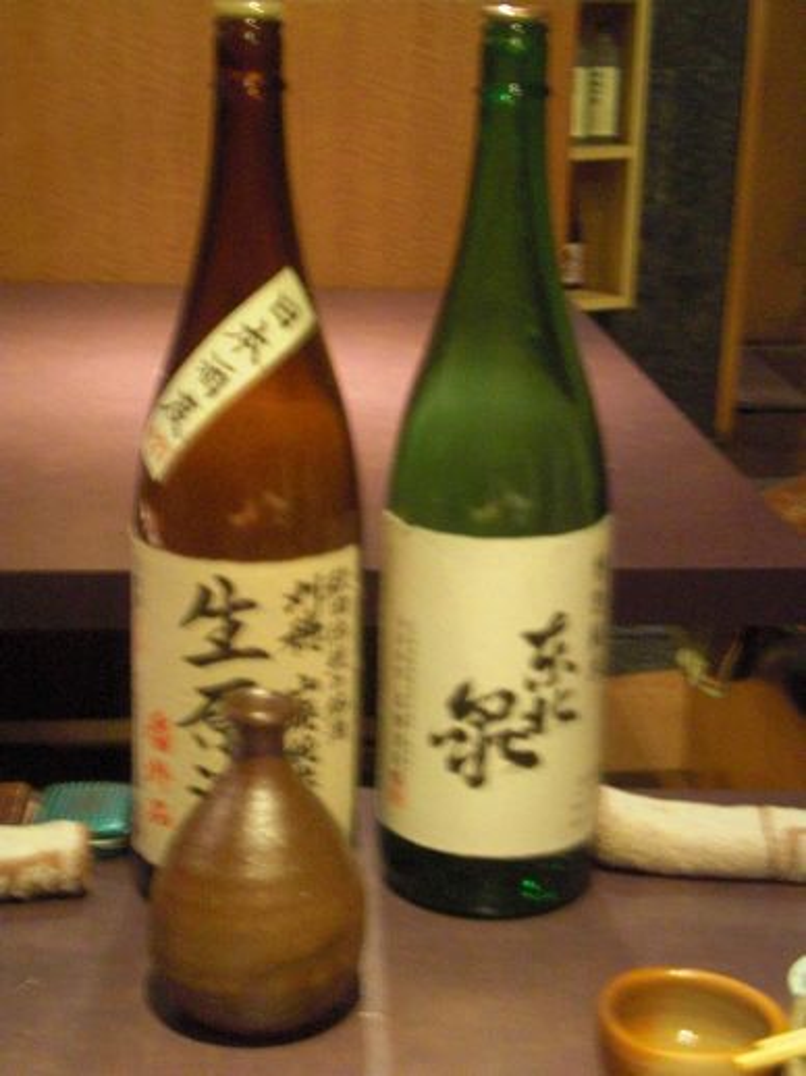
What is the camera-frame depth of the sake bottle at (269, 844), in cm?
78.9
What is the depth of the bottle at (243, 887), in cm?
78.9
